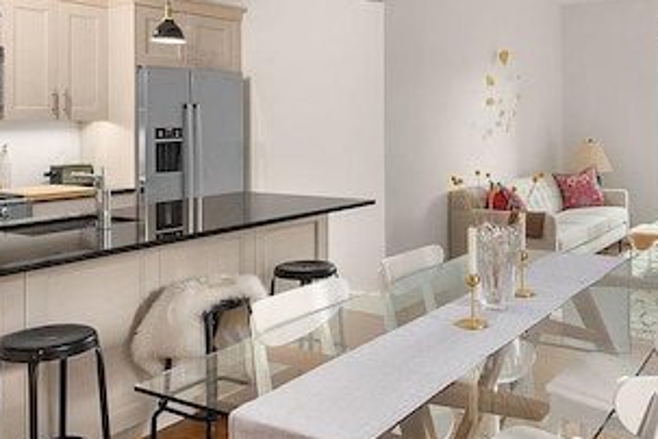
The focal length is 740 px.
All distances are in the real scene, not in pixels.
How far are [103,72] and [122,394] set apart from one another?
3.16 metres

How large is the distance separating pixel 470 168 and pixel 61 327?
3918mm

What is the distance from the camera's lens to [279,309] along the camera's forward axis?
2.13m

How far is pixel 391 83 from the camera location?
487 centimetres

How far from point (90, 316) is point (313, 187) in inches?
104

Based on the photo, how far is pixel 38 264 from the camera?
247 centimetres

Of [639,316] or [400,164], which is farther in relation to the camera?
[400,164]

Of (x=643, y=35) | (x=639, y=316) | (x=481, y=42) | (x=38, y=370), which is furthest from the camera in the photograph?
(x=643, y=35)

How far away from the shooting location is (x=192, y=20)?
565 centimetres

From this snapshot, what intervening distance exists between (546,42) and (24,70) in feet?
15.9

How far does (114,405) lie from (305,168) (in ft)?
8.98

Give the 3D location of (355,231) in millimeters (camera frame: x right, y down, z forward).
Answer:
(190, 76, 5077)

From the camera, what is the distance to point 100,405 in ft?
8.80

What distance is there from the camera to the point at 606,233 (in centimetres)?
634

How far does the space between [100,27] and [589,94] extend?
4912 mm

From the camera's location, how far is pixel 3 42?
4.98 meters

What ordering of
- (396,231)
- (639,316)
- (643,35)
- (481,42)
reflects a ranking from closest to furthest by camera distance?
1. (639,316)
2. (396,231)
3. (481,42)
4. (643,35)

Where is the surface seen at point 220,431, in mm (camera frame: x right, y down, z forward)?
(-448, 888, 3212)

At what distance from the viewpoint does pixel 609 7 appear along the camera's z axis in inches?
291

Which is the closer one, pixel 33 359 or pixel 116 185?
pixel 33 359

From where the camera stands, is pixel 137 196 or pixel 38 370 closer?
pixel 38 370

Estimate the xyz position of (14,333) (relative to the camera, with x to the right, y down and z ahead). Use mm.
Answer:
(-1058, 381, 2628)

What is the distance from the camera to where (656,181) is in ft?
23.9
